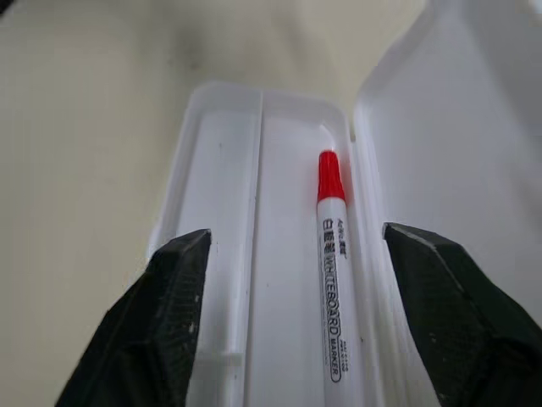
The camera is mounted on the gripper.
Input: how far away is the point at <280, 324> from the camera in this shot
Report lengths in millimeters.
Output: It's roughly 137 mm from the lens.
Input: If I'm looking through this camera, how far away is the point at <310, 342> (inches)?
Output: Its depth is about 5.3 in.
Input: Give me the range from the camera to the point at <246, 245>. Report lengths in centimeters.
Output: Approximately 15.2 cm.
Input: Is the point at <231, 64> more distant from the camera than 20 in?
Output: No.
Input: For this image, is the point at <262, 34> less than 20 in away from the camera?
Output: Yes.
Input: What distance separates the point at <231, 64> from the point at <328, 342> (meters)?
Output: Straight line: 0.179 m.
